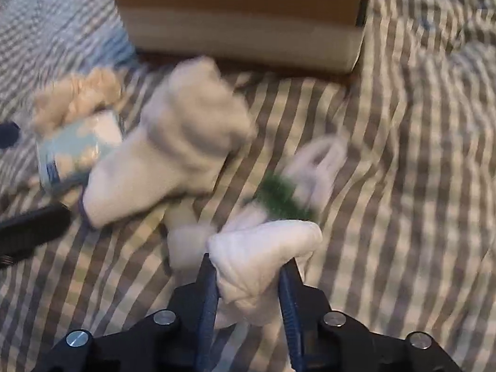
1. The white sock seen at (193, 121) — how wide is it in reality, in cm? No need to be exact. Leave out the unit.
7
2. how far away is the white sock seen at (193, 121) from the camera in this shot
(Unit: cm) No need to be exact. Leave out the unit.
16
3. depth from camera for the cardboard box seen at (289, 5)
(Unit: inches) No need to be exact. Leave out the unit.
7
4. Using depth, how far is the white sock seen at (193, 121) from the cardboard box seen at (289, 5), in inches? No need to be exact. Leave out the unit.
4
